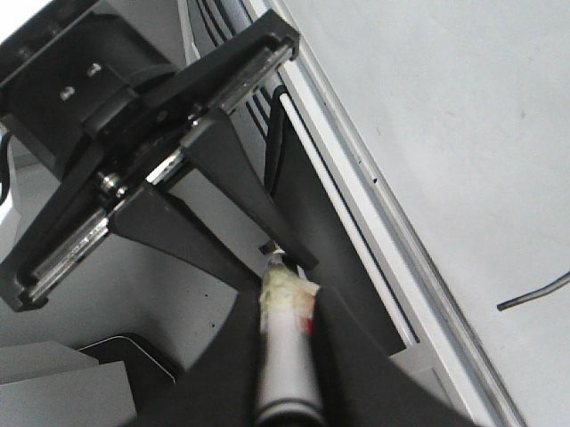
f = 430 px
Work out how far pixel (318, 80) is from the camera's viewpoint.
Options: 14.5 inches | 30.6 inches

14.5 inches

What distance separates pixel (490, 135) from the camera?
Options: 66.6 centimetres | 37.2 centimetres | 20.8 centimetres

20.8 centimetres

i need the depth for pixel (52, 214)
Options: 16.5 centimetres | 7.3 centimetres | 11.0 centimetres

16.5 centimetres

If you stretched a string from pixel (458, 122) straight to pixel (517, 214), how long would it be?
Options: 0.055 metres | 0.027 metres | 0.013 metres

0.055 metres

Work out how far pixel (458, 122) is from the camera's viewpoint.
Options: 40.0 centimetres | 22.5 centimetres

22.5 centimetres

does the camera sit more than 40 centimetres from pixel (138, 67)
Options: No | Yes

No

